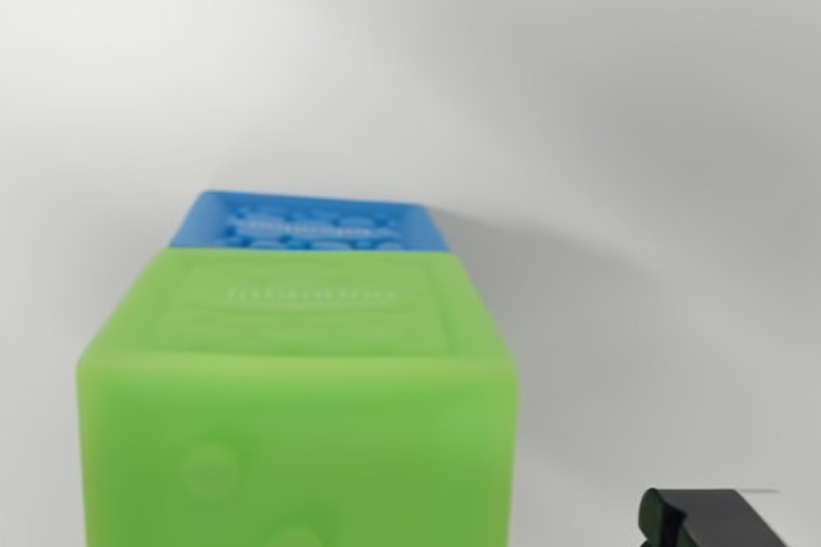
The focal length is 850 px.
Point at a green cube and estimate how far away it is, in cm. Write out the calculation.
Position in the image: (299, 414)
Edge pixels: (83, 465), (511, 465)
Size in pixels = 511 - 83 = 428 px
Real size ≈ 5.2 cm
Depth = focal length × real size / size in pixels = 850 × 5.2 / 428 = 10.3 cm
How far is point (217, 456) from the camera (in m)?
0.104
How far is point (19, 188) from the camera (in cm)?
20.3
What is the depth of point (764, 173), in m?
0.199
